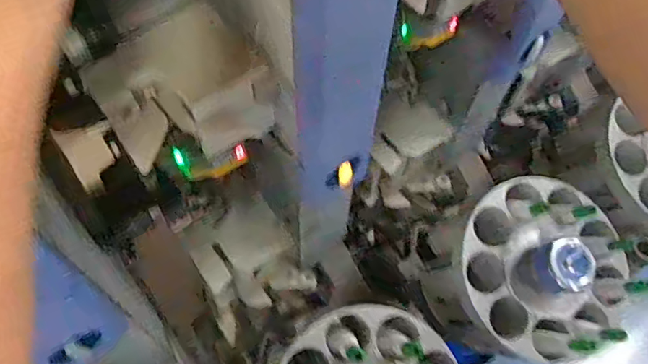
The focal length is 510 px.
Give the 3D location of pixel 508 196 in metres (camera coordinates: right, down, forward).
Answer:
(0.263, 0.021, 0.755)

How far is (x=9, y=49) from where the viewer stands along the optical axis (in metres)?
0.190

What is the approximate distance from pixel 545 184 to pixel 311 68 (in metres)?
0.485

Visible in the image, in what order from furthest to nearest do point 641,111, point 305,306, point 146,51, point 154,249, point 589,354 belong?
point 305,306 > point 154,249 > point 589,354 > point 146,51 > point 641,111

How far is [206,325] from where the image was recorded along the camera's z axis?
804 mm

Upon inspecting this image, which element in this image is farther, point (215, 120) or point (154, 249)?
point (154, 249)

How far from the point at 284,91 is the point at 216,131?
0.330 ft

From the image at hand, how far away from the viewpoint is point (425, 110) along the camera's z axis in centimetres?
80.3

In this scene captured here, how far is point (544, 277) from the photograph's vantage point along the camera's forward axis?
0.696 m

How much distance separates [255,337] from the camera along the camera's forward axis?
2.697 ft

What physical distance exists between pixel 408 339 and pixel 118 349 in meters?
0.422

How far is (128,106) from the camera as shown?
44.0 cm

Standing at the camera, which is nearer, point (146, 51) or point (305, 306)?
point (146, 51)

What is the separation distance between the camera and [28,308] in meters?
0.236

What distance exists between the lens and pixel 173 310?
30.82 inches

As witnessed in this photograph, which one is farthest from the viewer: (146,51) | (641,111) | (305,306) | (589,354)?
(305,306)

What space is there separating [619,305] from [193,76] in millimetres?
623

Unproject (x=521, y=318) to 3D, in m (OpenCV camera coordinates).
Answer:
(0.260, 0.180, 0.702)

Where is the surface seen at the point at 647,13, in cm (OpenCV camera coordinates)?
(14.0, -7.3, 23.1)

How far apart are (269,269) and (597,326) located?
18.85 inches

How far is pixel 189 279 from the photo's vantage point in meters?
0.797

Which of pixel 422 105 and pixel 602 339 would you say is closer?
pixel 602 339

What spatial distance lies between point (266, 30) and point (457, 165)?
2.068 ft
